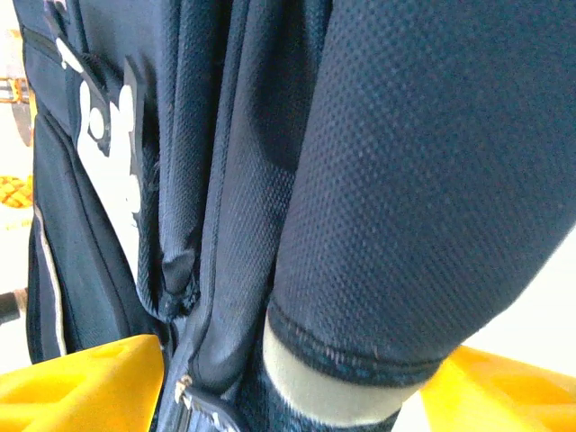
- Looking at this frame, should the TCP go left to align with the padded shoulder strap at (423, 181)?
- No
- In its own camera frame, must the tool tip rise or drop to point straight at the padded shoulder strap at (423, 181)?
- Up from the camera's view.
